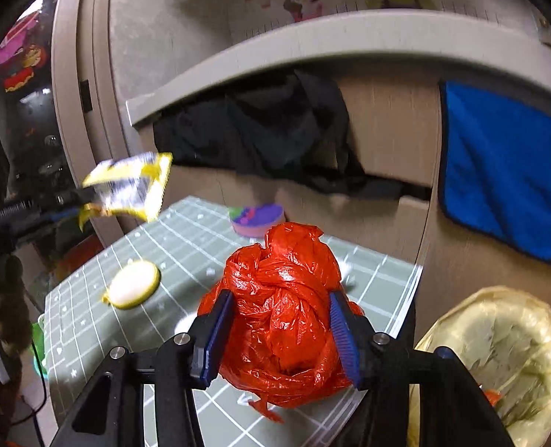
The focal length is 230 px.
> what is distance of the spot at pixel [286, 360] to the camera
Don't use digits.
Nine centimetres
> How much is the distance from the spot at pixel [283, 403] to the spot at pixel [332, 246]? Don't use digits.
Twenty-eight centimetres
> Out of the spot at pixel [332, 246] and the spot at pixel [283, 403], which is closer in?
The spot at pixel [283, 403]
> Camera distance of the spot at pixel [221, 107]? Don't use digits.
Thirty-eight centimetres
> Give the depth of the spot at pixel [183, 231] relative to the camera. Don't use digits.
Forty-seven centimetres
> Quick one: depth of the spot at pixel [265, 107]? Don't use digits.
Thirty-two centimetres
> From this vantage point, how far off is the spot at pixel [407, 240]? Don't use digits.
Twenty-eight centimetres
